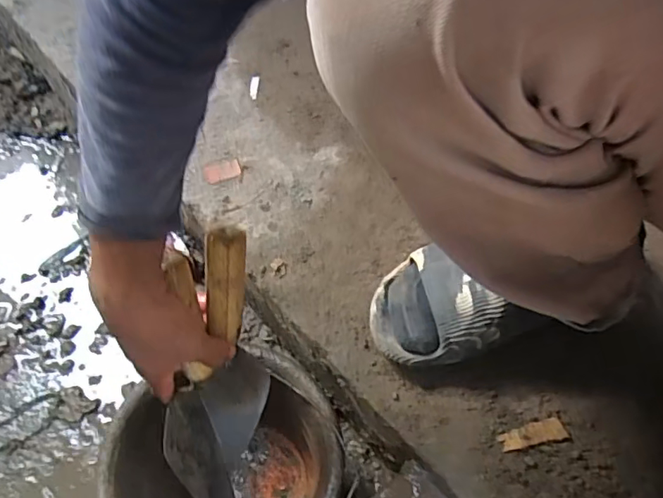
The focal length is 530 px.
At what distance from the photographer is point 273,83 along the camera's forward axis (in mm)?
817

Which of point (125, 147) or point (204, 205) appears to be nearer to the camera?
point (125, 147)

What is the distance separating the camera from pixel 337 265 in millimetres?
610

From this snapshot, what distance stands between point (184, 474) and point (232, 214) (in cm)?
30.3

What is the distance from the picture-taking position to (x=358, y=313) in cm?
57.7

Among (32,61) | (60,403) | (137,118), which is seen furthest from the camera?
(32,61)

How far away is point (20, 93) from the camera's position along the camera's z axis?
3.847ft

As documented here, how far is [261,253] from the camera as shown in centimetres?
62.4

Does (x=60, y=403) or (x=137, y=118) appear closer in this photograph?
(x=137, y=118)

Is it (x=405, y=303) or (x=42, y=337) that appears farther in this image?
(x=42, y=337)

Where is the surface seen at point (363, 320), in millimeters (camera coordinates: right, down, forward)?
(33, 76, 571)

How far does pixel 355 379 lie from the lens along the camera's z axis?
0.54 meters

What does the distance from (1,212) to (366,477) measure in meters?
0.83

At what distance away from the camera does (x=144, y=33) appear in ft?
0.94

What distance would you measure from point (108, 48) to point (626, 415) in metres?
0.53

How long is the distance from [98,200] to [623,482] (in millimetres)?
487

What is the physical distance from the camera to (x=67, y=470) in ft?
2.33

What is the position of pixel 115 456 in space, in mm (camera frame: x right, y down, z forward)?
(-236, 226, 568)

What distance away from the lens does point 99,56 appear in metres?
0.29

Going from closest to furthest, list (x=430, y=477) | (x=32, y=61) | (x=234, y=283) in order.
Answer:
(x=234, y=283) < (x=430, y=477) < (x=32, y=61)

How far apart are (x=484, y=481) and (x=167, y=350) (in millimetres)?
300

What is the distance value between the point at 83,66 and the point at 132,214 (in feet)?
0.32

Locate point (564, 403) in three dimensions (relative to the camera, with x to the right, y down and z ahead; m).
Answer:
(0.216, 0.143, 0.517)
